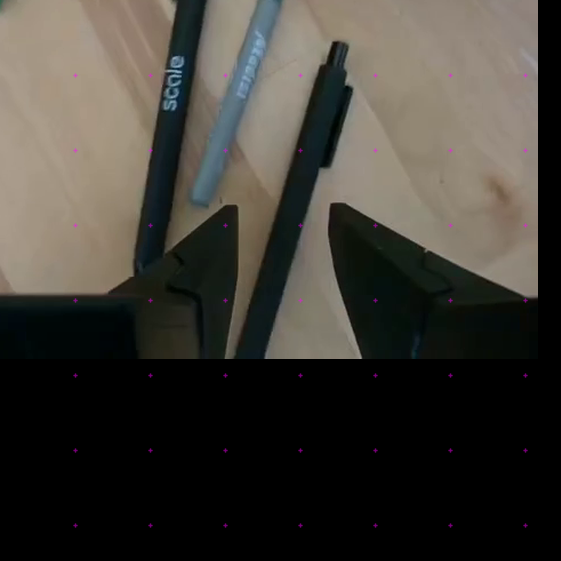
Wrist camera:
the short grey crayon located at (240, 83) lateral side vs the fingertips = left
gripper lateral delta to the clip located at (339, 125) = 0.02 m to the right
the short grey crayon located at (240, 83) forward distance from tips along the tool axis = 0.03 m
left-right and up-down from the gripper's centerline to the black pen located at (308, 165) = 0.01 m to the right; 0.01 m up
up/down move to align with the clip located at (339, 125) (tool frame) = 0.02 m up
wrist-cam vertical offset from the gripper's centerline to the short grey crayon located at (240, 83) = 0.03 m up
